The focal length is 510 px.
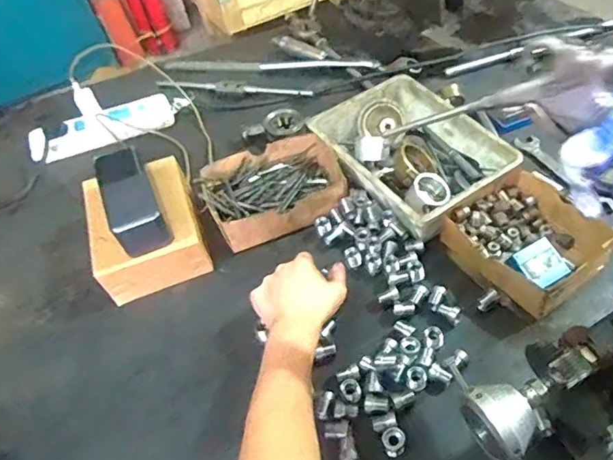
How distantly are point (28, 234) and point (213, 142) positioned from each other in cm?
28.2

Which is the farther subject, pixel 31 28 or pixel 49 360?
pixel 31 28

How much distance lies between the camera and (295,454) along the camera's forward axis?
14.12 inches

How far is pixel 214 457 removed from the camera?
0.529m

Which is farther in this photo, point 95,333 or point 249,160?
point 249,160

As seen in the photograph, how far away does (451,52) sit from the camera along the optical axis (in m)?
0.918

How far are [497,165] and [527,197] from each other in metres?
0.066

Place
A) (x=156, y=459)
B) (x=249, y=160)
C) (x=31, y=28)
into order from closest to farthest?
(x=156, y=459)
(x=249, y=160)
(x=31, y=28)

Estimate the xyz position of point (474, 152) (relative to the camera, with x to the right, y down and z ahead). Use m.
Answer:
(0.230, -0.105, 0.674)

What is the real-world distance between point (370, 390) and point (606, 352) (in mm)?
237

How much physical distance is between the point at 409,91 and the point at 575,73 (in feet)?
1.502

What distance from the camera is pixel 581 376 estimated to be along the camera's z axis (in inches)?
12.39

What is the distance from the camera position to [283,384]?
41.8 centimetres

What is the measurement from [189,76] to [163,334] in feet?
1.703

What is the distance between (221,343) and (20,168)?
1.536 ft

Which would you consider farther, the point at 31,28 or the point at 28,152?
the point at 31,28

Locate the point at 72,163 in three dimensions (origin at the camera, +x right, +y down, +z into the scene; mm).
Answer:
(-345, -97, 844)

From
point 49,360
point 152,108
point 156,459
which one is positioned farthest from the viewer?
point 152,108

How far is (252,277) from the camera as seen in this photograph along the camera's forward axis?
25.95 inches

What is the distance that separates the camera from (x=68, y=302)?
657 millimetres

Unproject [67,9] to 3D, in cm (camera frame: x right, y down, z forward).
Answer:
(-87.0, -81.7, 211.5)

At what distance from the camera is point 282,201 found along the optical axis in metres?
0.676

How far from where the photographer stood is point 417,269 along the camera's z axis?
58.4 cm
